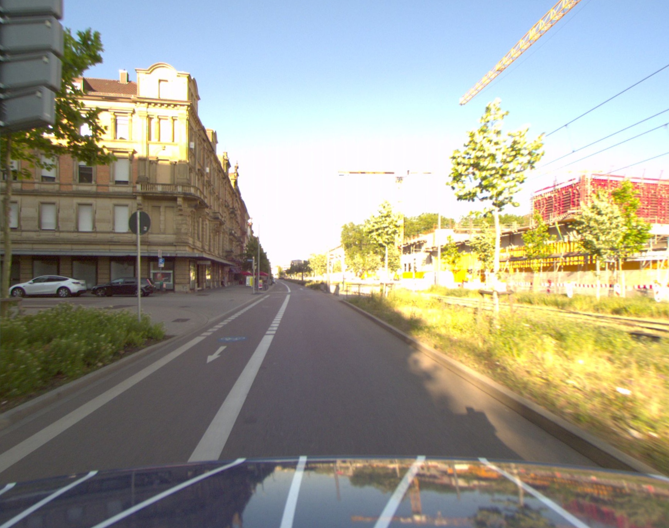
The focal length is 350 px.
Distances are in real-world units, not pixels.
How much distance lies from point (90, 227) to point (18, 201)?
18.3 feet

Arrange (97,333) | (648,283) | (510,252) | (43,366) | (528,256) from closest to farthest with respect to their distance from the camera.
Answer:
1. (43,366)
2. (97,333)
3. (648,283)
4. (528,256)
5. (510,252)

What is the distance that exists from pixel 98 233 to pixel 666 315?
34.7 meters

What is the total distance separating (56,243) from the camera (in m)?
26.6

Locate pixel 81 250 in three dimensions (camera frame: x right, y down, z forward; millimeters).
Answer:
(-21053, -1118, 27091)

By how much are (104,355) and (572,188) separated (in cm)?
4535

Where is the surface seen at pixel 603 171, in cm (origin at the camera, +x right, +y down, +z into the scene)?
(2703, -923, 3894)

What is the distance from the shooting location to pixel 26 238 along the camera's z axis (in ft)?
86.0

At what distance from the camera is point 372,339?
29.1 ft

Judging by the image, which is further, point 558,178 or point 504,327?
point 558,178

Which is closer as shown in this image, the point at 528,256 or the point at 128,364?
the point at 128,364

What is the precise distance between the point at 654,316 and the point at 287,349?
1417 cm

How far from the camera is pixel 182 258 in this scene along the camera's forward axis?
1132 inches

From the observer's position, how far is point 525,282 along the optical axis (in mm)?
38439

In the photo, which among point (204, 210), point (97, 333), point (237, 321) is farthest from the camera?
point (204, 210)

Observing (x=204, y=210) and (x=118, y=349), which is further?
(x=204, y=210)

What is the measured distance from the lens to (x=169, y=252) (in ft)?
94.3

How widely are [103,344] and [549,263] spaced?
152ft

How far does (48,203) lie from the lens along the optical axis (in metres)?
26.8

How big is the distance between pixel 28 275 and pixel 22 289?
519 cm

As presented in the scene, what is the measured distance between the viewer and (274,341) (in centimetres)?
866

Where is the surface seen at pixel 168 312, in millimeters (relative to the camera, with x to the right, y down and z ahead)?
(-7522, 2173, 14871)

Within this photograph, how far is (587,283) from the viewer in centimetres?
3115
